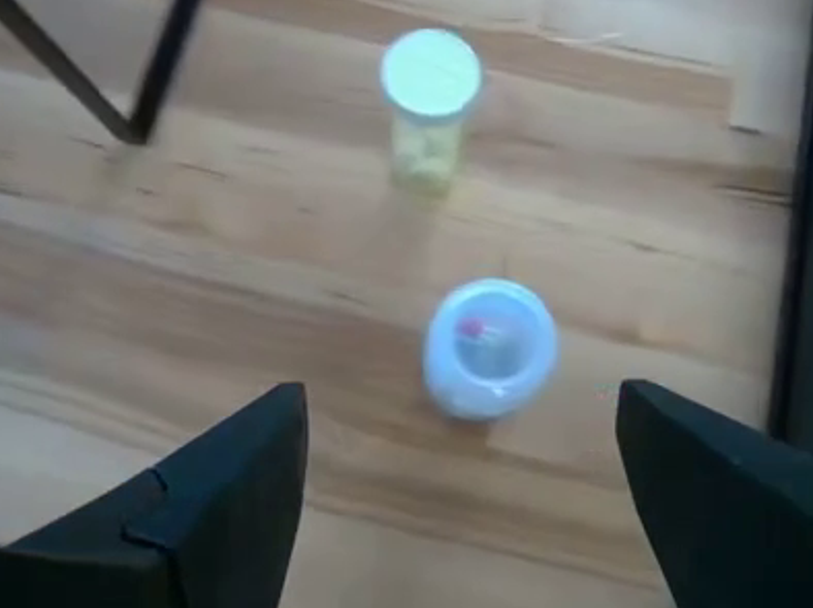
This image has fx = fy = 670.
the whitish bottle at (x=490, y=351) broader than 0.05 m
No.
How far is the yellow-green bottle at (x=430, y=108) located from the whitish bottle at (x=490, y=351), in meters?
0.067
